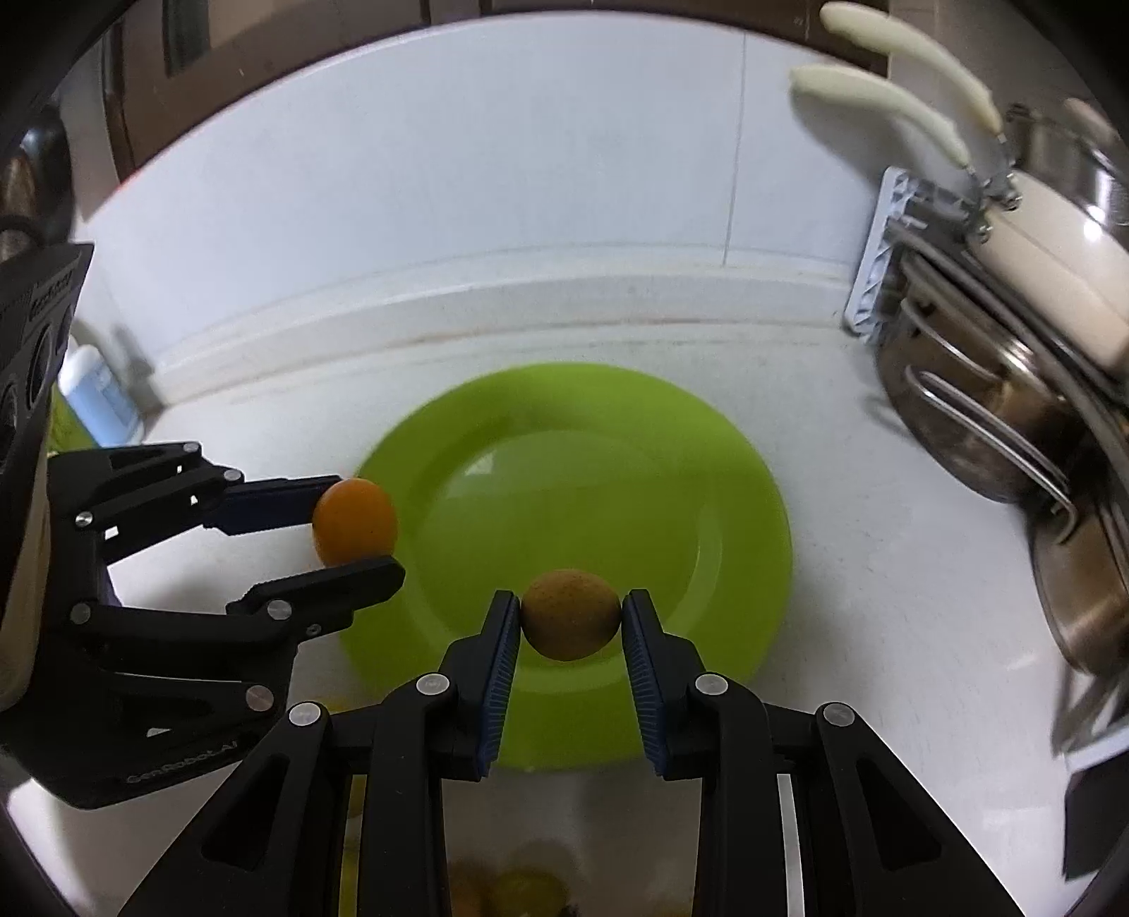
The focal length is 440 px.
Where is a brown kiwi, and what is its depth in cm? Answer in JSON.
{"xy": [570, 614], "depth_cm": 11.3}
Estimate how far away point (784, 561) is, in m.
0.175
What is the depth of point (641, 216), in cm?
27.5
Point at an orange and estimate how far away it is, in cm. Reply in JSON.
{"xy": [353, 519], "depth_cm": 13.5}
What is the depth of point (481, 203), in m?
0.258
